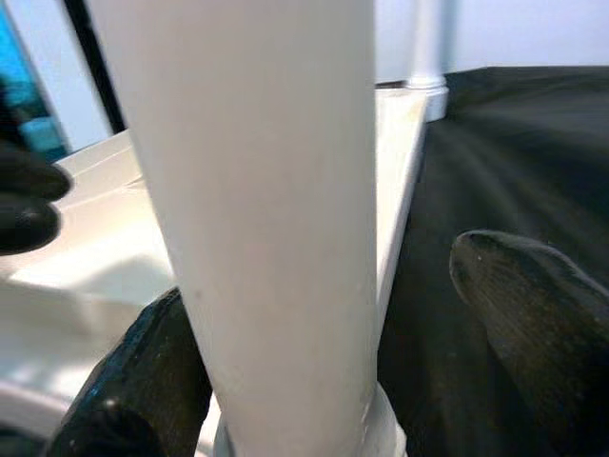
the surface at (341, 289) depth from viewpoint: 2.3 inches
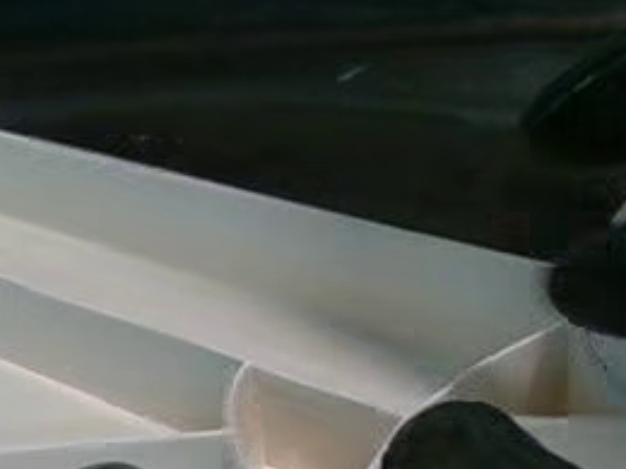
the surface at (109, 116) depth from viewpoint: 12.7 inches
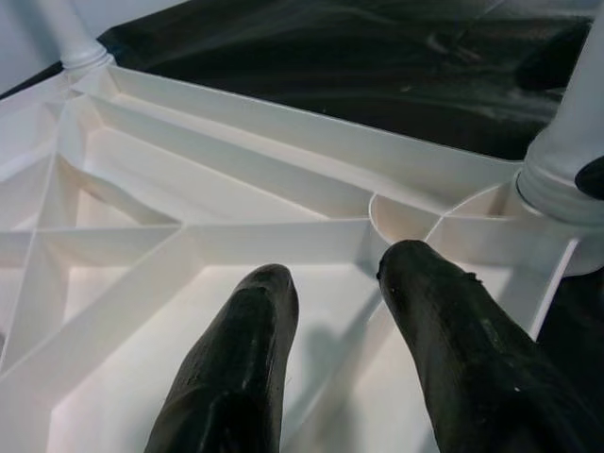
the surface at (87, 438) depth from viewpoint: 5.5 inches
